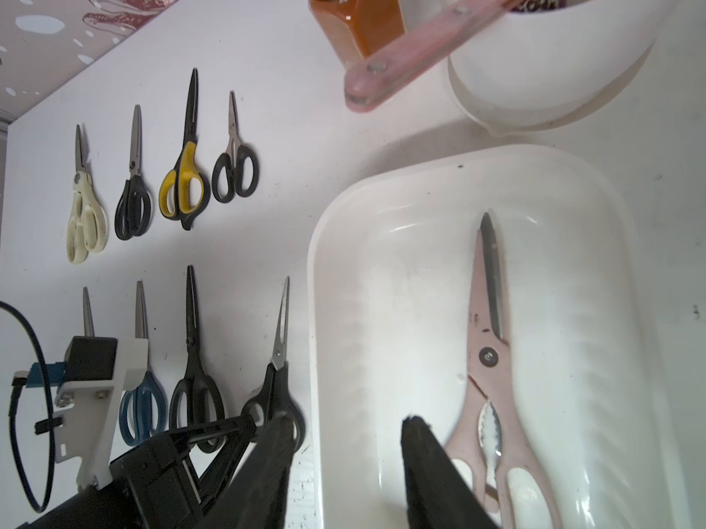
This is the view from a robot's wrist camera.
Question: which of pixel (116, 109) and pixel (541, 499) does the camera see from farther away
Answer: Pixel (116, 109)

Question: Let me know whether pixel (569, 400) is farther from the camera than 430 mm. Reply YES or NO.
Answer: NO

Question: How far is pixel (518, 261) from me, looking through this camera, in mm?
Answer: 204 mm

